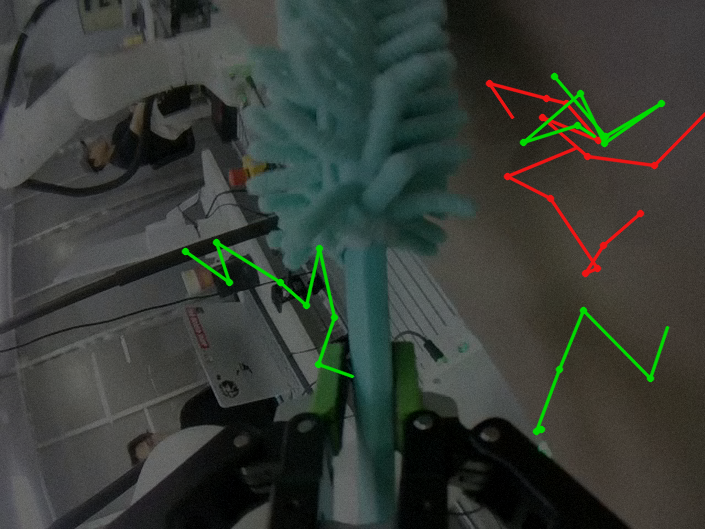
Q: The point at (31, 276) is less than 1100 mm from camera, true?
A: nope
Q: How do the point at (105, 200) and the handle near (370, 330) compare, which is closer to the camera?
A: The handle near (370, 330) sits closer.
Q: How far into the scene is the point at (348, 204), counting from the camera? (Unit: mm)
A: About 109 mm.
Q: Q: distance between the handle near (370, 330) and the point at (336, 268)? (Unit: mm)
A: It's about 642 mm.
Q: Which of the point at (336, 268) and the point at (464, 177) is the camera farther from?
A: The point at (336, 268) lies farther out.
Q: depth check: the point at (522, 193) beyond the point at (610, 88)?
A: yep
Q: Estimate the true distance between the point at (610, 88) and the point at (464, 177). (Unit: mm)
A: Roughly 104 mm.
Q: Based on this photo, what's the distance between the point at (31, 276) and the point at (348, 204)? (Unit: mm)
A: Estimated: 3684 mm.
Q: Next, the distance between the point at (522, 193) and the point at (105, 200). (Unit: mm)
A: Estimated: 3953 mm.
